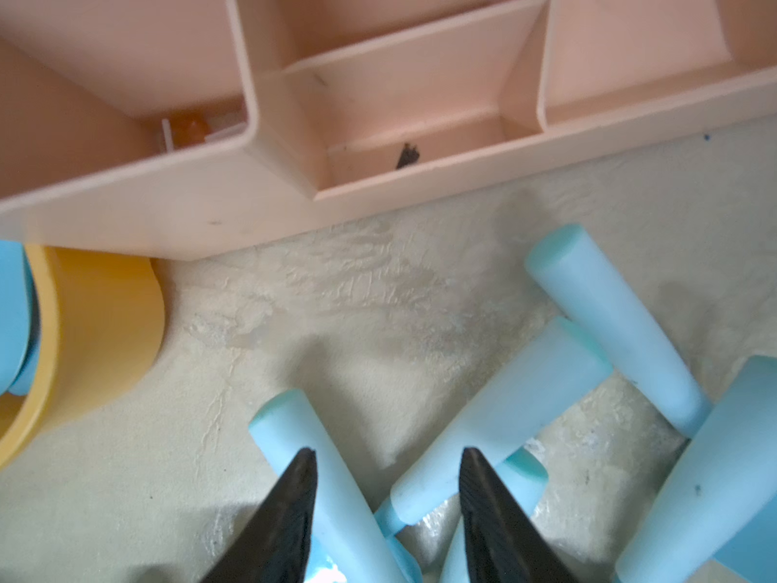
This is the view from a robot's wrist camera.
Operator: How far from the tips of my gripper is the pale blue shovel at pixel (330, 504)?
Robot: 53 millimetres.
